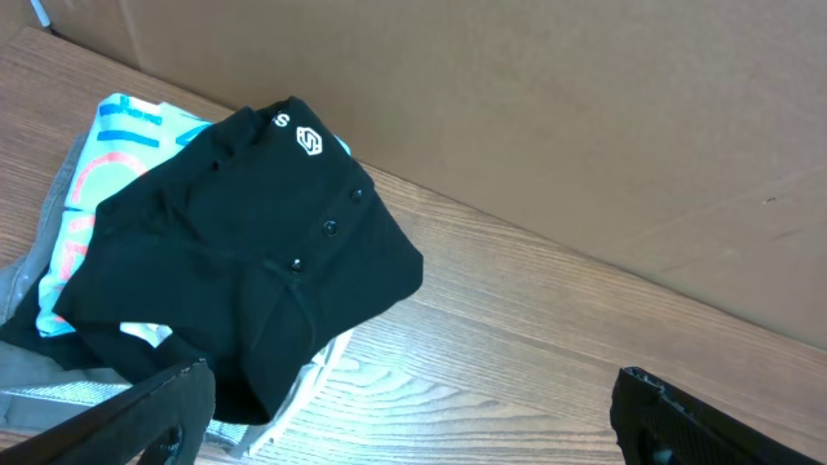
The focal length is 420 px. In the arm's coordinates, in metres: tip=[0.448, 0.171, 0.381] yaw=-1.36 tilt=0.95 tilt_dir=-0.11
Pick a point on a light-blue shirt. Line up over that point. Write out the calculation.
Light-blue shirt: pixel (116, 142)
Going straight down, the gripper lands at: (278, 407)
Gap right in the image ~ -0.143 m
Gap up in the image ~ 0.181 m
Image right, in the arm's axes = (cos(yaw), sin(yaw)) = (cos(-1.36), sin(-1.36)) = (0.209, -0.978)
Image up, in the arm's axes = (-sin(yaw), cos(yaw)) = (0.978, 0.209)
Move = gap right * image right + gap up * image up = -0.143 * (0.209, -0.978) + 0.181 * (0.978, 0.209) = (0.147, 0.178) m
Goal = tip + move = (0.448, 0.171) + (0.147, 0.178) = (0.595, 0.349) m
Length of the move = sqrt(0.147**2 + 0.178**2) = 0.231 m
Lined up to begin with (within 0.02 m)? 0.231 >= 0.02, so no
